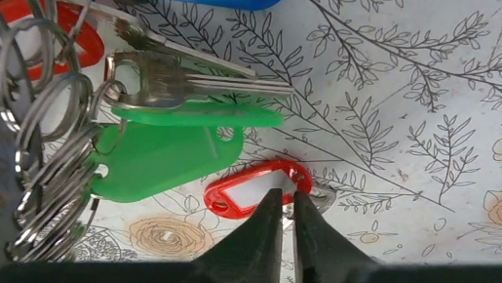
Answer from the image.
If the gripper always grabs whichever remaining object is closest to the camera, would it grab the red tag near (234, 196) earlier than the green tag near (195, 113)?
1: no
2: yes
1
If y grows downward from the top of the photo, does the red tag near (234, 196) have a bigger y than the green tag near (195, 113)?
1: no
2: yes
2
